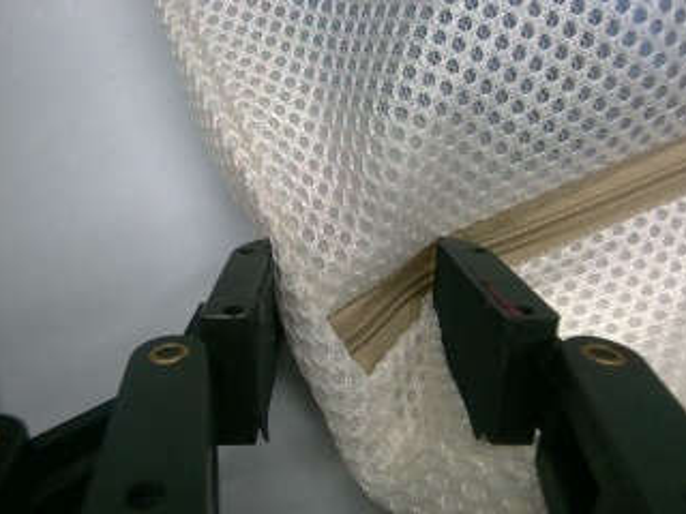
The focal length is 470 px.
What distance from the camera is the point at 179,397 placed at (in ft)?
0.18

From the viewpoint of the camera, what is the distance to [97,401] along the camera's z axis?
0.10 meters

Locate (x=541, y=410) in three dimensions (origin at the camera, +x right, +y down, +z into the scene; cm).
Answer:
(2.9, 2.3, 7.0)

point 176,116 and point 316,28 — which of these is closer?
point 316,28

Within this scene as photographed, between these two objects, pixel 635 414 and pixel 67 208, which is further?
pixel 67 208

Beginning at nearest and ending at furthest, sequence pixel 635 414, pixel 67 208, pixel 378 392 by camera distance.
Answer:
pixel 635 414 → pixel 378 392 → pixel 67 208

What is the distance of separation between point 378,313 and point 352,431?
0.91 inches

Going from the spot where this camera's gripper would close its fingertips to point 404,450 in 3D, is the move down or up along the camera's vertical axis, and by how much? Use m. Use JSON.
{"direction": "down", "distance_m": 0.026}

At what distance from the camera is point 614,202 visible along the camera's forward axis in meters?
0.10

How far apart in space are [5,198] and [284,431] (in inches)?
3.75

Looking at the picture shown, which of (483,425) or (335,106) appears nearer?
(483,425)

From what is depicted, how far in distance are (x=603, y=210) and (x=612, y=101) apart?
24 mm

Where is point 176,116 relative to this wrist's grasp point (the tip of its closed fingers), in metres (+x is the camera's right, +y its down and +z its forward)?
(-0.052, -0.048, 0.020)

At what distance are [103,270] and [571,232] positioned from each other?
0.11 metres

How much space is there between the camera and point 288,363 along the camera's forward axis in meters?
0.09

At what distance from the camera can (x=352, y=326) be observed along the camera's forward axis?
0.09 metres

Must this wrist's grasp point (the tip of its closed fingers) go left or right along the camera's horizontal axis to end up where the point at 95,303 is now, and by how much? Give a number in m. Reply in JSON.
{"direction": "left", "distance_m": 0.061}

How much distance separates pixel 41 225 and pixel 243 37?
0.07m

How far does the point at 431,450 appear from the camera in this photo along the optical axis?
0.260 ft

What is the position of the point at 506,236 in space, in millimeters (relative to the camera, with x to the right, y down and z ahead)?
(34, -4, 98)

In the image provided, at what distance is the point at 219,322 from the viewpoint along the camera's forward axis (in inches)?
2.60

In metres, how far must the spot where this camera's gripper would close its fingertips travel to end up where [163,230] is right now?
0.05

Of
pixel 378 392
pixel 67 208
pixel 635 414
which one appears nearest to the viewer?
pixel 635 414

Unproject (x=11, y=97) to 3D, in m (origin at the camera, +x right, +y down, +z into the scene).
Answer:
(-0.100, -0.048, 0.132)

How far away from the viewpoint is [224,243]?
0.381 feet

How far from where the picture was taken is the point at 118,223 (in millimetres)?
116
